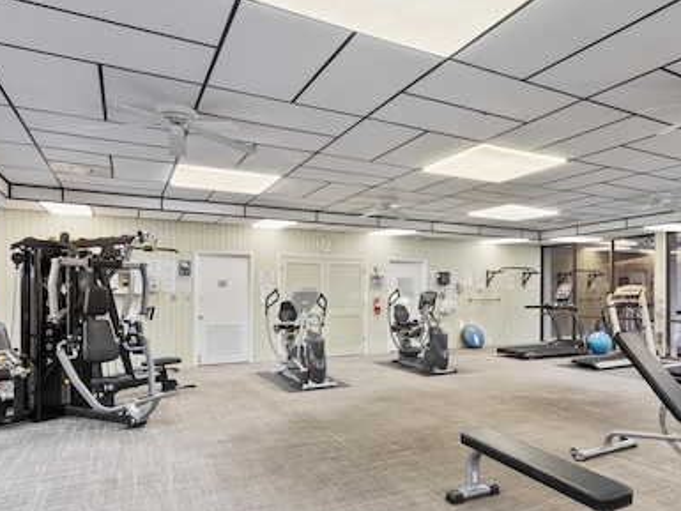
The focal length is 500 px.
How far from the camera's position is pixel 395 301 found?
9571mm

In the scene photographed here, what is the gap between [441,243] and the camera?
10.8 m

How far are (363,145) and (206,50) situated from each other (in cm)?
199

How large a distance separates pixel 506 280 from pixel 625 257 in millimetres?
2648

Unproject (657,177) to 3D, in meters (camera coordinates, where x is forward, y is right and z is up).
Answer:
(5.44, 3.73, 0.93)

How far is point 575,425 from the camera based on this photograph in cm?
433

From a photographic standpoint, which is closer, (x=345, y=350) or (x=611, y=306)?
(x=611, y=306)

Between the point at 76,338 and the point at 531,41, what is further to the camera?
the point at 76,338

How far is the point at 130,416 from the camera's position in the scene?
16.1ft

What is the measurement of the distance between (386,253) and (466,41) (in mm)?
7655

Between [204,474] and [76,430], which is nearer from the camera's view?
[204,474]

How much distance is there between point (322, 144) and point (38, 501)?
133 inches

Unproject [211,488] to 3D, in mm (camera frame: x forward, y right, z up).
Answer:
(3321, -792, -1495)

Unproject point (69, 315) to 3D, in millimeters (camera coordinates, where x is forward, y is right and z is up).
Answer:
(5559, -2615, -624)

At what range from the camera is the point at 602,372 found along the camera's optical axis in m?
7.17

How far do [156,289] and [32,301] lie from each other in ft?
9.84

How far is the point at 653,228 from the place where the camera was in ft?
27.4

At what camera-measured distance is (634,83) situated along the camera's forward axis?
10.1 ft

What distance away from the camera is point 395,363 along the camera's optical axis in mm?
8612

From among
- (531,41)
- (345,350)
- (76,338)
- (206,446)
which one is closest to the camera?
(531,41)

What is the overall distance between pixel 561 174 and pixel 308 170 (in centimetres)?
287

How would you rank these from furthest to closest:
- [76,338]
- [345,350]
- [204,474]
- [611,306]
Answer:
[345,350] > [611,306] > [76,338] > [204,474]

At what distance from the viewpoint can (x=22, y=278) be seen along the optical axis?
577cm
